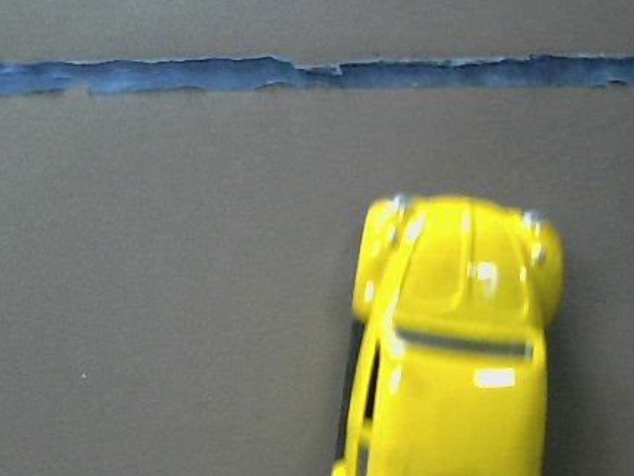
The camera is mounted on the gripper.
measured depth of pixel (x=277, y=136) (inches) = 7.2
pixel (x=277, y=136) → pixel (x=349, y=281) length (inches) = 1.7
estimated depth of pixel (x=148, y=399) (inches) = 6.8
range to pixel (x=59, y=103) (inches) = 7.3
pixel (x=349, y=281) z-depth (inches) = 6.9
nearest to cam (pixel (x=258, y=123)|pixel (x=416, y=380)) = pixel (x=416, y=380)
